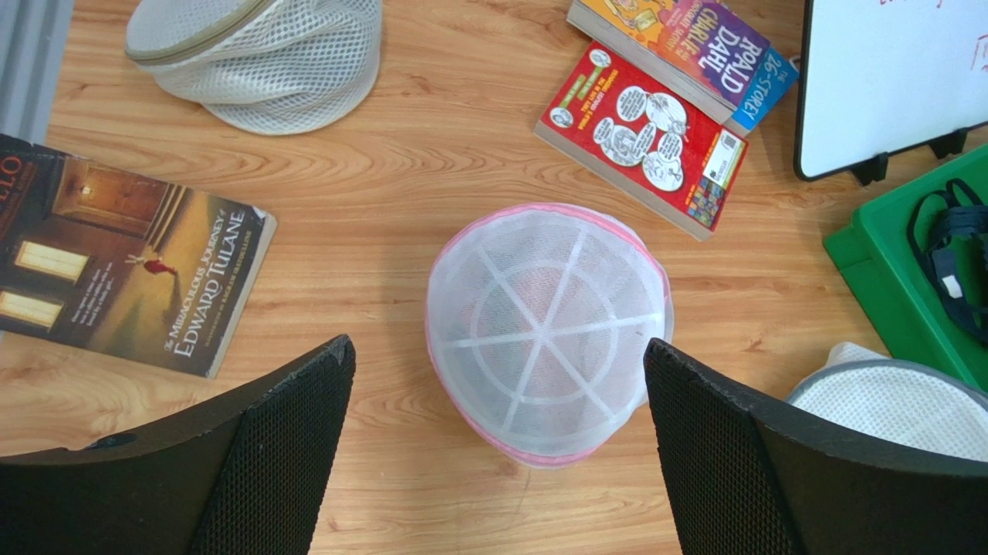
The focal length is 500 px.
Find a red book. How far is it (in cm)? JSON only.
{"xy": [619, 124], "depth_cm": 48.8}
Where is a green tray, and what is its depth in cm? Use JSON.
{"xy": [866, 247], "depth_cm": 47.2}
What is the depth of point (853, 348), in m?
0.436
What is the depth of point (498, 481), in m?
0.384
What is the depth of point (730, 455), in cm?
9.2
